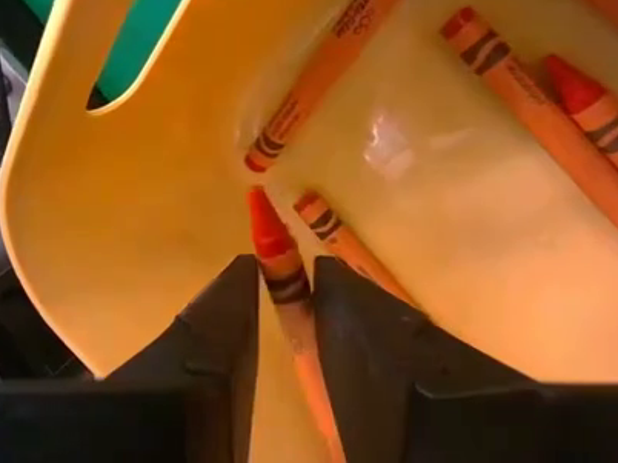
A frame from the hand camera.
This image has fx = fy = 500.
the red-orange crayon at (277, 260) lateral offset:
left by 0.3 centimetres
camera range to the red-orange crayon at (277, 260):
10.0 centimetres
